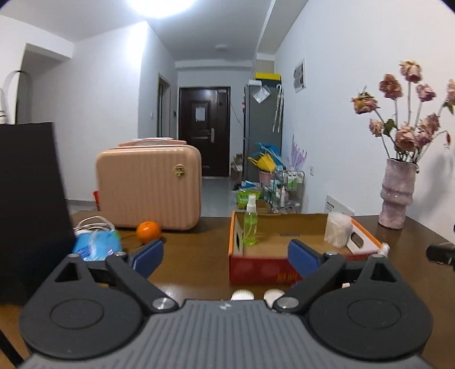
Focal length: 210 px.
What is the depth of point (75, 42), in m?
2.132
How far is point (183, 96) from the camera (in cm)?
450.4
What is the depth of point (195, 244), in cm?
52.4
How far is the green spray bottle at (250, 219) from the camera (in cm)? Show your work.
Actual span: about 13.3 cm
Opposite edges: (249, 245), (252, 193)
Apparent span = sqrt((252 - 249)^2 + (245 - 193)^2) = 52 px
Distance = focal length * actual span / apparent span = 210 * 13.3 / 52 = 53.7 cm
